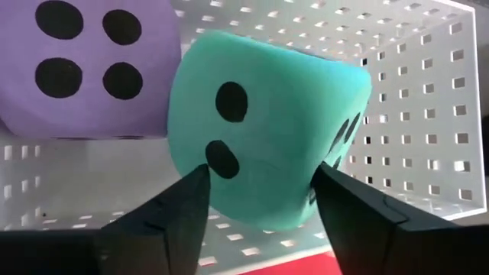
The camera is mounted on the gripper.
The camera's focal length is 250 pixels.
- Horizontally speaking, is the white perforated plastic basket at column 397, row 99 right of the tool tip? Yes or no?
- yes
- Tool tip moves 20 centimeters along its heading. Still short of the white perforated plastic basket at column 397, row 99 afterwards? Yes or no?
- no
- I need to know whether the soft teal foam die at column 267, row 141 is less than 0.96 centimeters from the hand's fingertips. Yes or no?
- no
